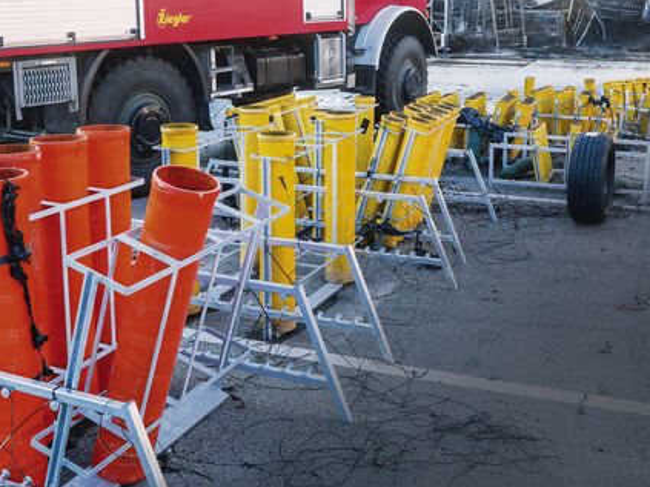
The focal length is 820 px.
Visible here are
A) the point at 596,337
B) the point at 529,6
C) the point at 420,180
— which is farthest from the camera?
the point at 529,6

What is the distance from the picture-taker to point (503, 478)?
3771mm

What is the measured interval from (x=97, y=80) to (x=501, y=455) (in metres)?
6.20

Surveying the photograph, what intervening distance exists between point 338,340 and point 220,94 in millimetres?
5590

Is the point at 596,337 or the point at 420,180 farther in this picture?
the point at 420,180

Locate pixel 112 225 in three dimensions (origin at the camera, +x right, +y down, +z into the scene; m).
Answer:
(-1.07, -0.09, 4.10)

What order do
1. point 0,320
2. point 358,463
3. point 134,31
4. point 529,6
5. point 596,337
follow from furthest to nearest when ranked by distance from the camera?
point 529,6
point 134,31
point 596,337
point 358,463
point 0,320

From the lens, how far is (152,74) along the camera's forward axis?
29.5 ft

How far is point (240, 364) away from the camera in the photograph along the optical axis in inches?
174

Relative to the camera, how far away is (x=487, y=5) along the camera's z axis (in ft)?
111

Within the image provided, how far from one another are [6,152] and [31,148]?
0.91ft

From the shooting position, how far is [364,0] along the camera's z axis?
495 inches

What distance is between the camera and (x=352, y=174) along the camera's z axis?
6235 mm

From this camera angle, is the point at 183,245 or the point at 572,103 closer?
the point at 183,245

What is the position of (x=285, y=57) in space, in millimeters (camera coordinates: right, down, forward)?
(-537, -2488, 10999)

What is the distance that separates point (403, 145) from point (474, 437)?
3319mm

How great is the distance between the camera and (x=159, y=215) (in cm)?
328

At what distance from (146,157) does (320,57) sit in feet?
11.8

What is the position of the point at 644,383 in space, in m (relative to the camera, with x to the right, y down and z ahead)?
(1.82, 0.80, 4.77)

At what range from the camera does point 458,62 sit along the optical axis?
28.1 metres

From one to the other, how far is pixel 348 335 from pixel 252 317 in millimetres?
799

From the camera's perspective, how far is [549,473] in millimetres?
3815
